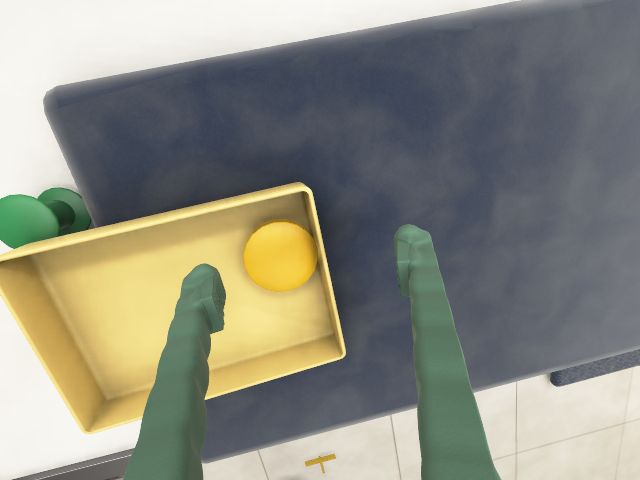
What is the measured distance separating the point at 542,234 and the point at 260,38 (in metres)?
0.289

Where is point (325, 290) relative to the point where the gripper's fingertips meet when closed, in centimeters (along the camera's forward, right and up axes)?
(7.9, 1.1, -2.8)

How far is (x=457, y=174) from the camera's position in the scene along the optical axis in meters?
0.247

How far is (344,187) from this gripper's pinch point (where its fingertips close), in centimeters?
8.9

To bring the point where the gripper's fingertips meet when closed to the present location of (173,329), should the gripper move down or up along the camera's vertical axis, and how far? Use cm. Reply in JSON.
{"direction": "down", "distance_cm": 2.1}

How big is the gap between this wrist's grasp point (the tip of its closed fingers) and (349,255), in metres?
0.089

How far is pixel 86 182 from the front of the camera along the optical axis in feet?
0.706

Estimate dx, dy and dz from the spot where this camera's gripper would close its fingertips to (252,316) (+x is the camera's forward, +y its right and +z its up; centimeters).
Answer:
(8.0, -4.9, -5.0)

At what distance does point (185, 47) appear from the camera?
0.748 ft

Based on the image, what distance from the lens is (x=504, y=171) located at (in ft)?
0.824

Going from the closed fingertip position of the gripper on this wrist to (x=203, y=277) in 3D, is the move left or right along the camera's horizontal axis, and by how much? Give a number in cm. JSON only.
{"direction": "left", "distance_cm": 5.3}

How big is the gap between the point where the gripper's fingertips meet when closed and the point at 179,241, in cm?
11.2

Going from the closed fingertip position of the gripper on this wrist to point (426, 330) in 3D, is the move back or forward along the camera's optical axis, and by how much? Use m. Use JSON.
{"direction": "back", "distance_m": 0.084}

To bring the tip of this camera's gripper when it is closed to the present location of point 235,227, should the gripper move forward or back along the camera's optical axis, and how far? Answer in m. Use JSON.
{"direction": "forward", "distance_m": 0.058}

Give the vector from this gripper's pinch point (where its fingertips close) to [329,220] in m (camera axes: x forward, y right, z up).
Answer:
(0.072, 0.014, 0.029)

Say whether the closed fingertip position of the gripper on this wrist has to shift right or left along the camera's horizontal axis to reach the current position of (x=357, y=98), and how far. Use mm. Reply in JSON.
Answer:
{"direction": "right", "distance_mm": 34}

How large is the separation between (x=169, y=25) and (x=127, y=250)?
16.7cm

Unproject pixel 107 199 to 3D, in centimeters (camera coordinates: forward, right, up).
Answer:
(22.0, -15.3, 2.9)

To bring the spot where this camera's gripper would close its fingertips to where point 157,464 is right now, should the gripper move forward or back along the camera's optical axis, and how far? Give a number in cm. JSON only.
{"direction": "back", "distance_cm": 10.9}

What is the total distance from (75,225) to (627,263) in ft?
1.638
